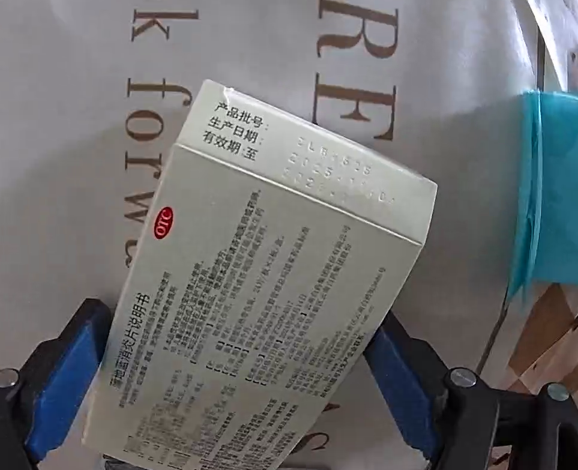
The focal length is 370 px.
Query: From this vantage point, how far off is the spot at (20, 134), in cm? Format: JSON
Result: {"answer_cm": 10.6}
Query: How far does the pale medicine box at (260, 292) lie from the point of view of this shot, in cm? Format: JSON
Result: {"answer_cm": 9.8}
Query: Tell me the distance from the viewpoint to the spot at (265, 239). (Unit: cm) Format: JSON
Result: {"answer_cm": 9.3}
Query: Where along the depth axis is the spot at (28, 92), counting from the camera, in cm? Format: JSON
Result: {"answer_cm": 10.1}
Query: Distance between the spot at (20, 134) and the spot at (95, 87) please
(Unit: cm) Format: JSON
Result: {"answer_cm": 3.6}
Query: How far is the spot at (267, 371) from where the picture was taken, in cm? Format: JSON
Result: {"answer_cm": 10.9}
Query: Camera distance of the spot at (95, 87), in cm? Format: JSON
Result: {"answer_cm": 10.7}
